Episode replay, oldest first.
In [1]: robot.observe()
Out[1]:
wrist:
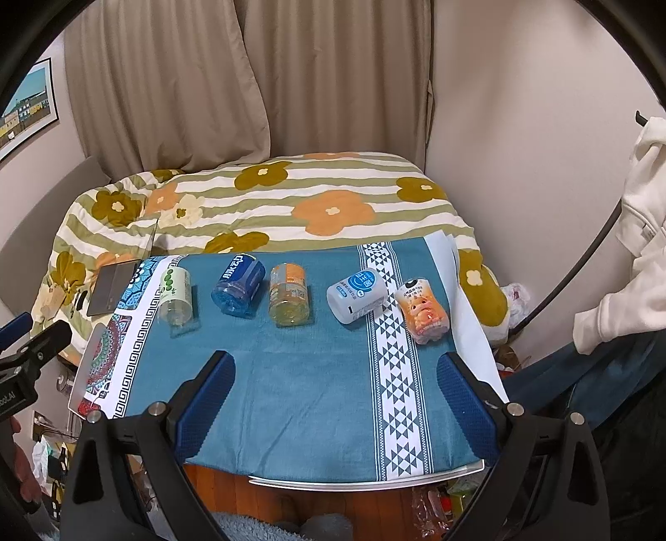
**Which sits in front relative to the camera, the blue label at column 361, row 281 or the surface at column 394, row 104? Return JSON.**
{"result": "blue label at column 361, row 281"}

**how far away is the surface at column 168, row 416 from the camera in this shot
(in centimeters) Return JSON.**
{"result_cm": 6.1}

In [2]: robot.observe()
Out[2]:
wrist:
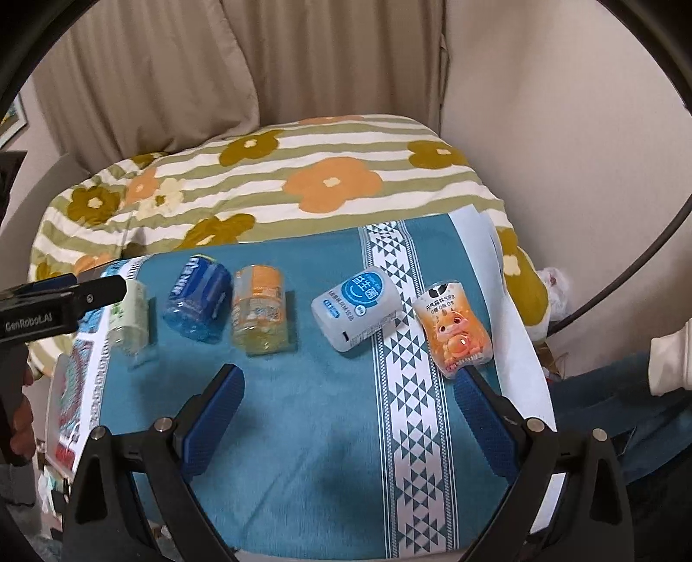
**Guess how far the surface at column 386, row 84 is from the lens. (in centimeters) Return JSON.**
{"result_cm": 101.2}

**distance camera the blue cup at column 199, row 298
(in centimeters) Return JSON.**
{"result_cm": 26.1}

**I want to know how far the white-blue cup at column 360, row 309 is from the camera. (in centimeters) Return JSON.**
{"result_cm": 23.9}

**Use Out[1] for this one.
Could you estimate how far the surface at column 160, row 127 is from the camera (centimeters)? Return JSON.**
{"result_cm": 103.9}

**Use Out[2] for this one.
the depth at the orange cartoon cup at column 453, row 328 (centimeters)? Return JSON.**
{"result_cm": 22.4}

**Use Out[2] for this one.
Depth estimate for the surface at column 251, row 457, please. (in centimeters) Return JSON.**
{"result_cm": 21.7}

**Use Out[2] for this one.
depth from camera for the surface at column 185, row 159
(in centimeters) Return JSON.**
{"result_cm": 90.8}

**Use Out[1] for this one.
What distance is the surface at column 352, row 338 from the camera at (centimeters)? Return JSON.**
{"result_cm": 36.9}

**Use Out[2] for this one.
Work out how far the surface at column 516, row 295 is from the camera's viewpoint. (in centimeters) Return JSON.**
{"result_cm": 43.2}

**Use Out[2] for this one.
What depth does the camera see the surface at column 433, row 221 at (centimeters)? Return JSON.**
{"result_cm": 38.2}

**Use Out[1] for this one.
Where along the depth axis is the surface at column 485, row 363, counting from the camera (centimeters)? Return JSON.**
{"result_cm": 26.9}

